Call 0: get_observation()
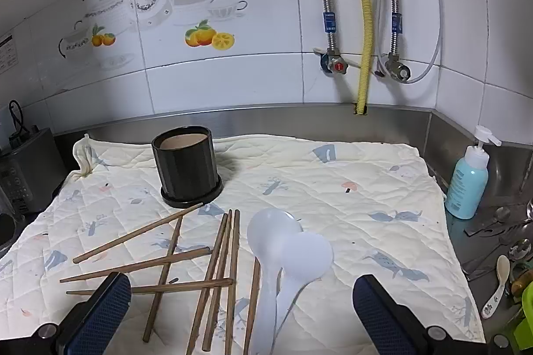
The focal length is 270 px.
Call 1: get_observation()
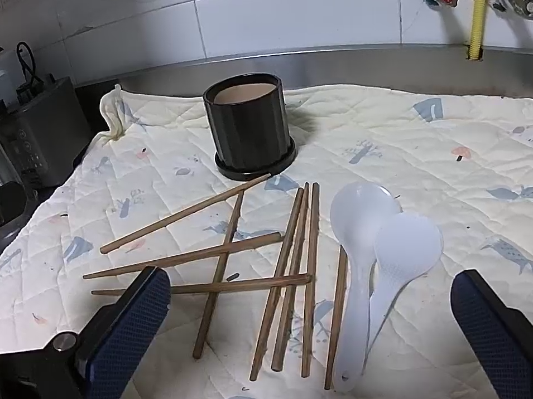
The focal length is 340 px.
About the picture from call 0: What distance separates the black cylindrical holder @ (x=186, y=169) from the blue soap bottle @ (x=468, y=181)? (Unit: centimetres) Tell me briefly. 47.4 centimeters or so.
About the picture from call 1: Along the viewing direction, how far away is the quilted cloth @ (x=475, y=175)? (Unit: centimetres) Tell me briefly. Looks like 39.9 centimeters.
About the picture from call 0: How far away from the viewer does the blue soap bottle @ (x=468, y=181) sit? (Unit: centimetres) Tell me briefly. Approximately 32.3 centimeters.
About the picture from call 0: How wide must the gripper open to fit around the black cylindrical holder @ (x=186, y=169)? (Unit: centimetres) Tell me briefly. It measures about 9.9 centimeters.
